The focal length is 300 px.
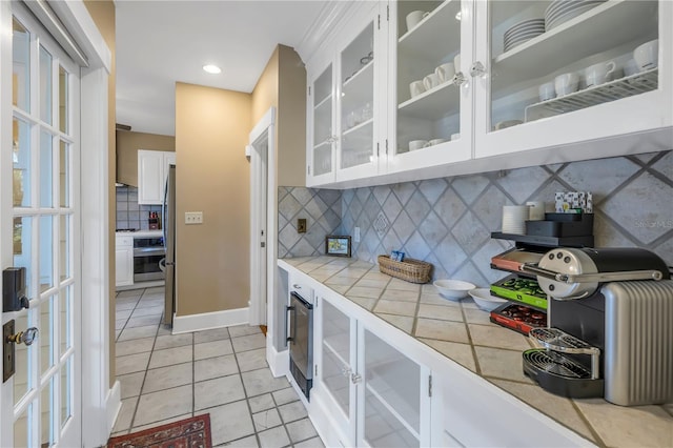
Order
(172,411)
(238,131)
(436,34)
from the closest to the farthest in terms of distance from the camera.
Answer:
(436,34), (172,411), (238,131)

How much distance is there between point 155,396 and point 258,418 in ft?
2.55

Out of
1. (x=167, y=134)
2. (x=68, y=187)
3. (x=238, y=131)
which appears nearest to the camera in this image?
(x=68, y=187)

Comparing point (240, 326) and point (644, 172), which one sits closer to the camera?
point (644, 172)

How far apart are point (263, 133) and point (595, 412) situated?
8.66 feet

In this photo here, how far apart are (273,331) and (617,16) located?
239 cm

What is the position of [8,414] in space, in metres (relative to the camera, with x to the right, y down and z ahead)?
(-1.02, 0.59, 0.93)

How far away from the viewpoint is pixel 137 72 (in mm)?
2791

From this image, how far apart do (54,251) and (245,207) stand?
2.06 m

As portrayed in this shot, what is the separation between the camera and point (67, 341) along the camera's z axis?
146cm

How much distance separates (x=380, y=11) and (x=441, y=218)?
1059 millimetres

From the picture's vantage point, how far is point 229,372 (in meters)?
2.33

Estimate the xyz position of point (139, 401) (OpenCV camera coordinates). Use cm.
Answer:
(-131, 118, 198)

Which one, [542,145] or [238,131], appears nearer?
[542,145]

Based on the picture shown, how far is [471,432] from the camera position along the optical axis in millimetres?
717

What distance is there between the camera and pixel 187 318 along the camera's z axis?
3.08 metres

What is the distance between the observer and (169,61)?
2574 millimetres

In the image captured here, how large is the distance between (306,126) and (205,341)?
2.23m

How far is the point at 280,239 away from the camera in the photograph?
89.4 inches

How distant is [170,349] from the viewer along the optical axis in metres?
2.71

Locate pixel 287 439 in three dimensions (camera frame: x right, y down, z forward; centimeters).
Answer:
(-27, 120, 167)

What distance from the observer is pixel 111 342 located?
1818mm

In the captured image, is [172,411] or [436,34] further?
[172,411]
